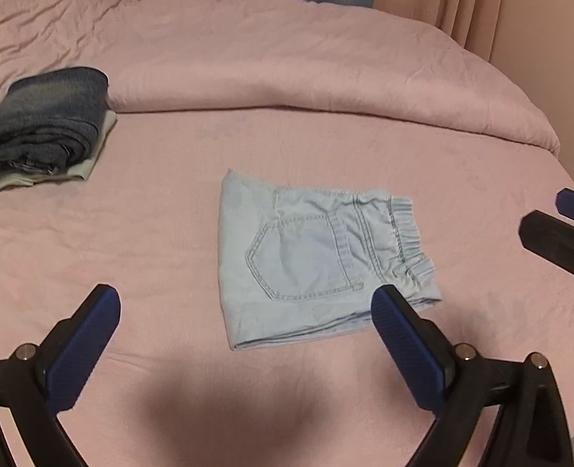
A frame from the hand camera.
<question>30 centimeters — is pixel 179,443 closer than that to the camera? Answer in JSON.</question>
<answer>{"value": true}</answer>
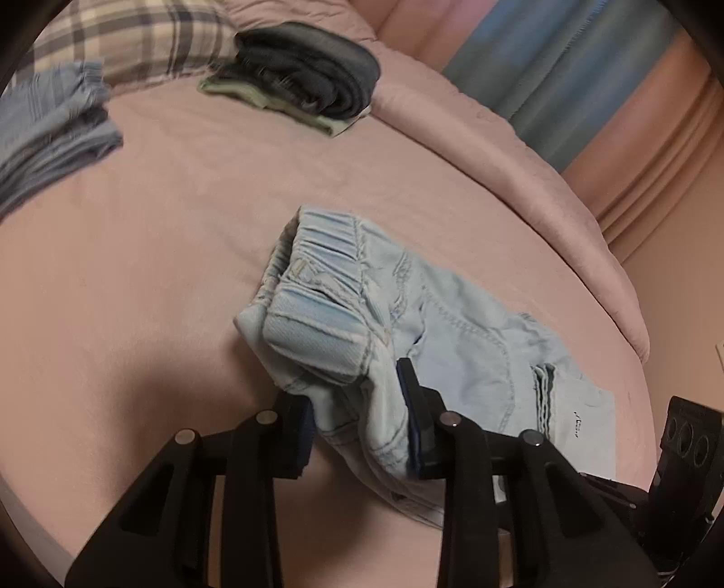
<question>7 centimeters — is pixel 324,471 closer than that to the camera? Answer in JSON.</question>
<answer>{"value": false}</answer>
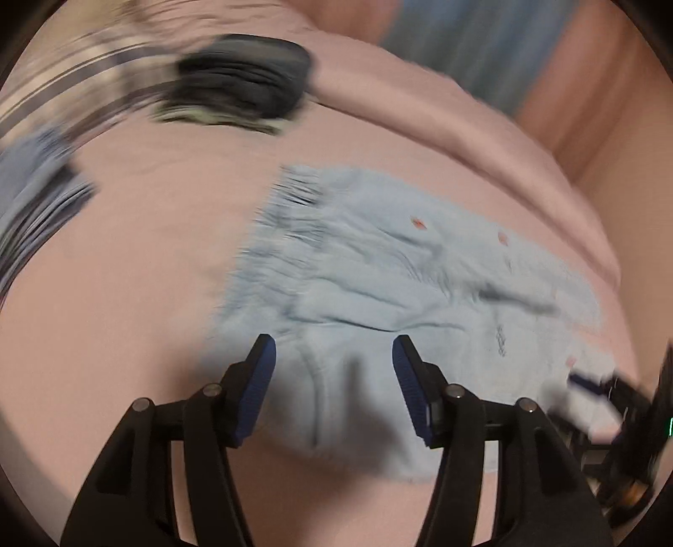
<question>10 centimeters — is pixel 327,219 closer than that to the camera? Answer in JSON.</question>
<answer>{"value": false}</answer>
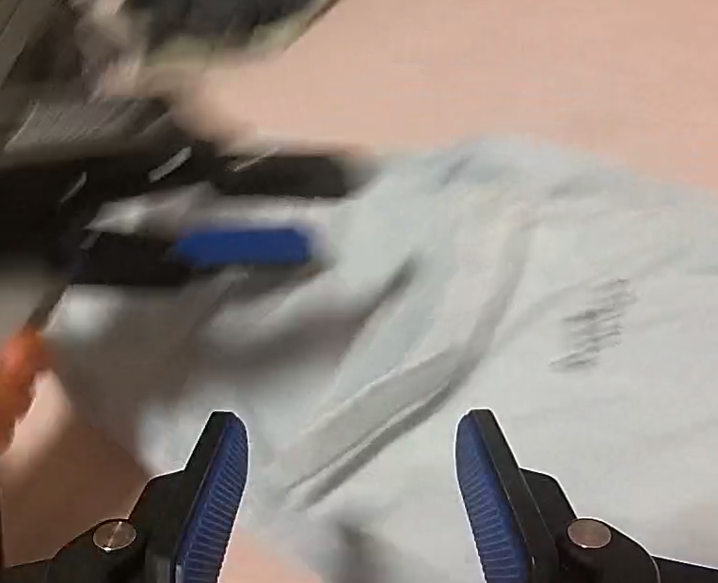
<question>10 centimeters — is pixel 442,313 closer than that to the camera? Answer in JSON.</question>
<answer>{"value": false}</answer>
